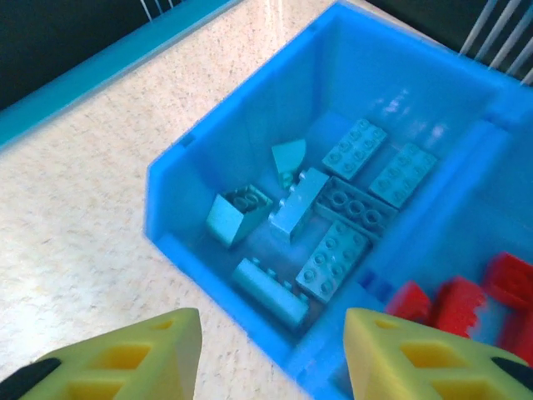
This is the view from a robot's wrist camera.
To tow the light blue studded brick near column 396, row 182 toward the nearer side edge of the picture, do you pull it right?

yes

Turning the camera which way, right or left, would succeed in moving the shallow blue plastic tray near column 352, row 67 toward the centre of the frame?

right

